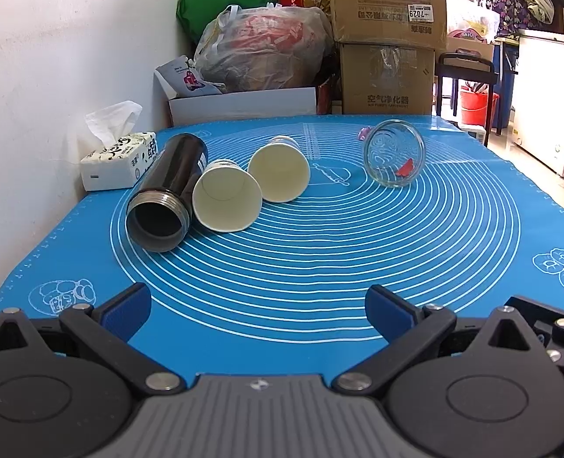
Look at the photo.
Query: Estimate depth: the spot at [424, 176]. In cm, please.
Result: approximately 41.3 cm
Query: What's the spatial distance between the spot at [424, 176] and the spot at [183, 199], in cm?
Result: approximately 31.5 cm
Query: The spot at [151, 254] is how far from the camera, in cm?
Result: approximately 29.9 cm
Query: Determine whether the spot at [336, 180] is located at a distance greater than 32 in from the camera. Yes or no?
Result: no
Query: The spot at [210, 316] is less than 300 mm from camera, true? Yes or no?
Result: yes
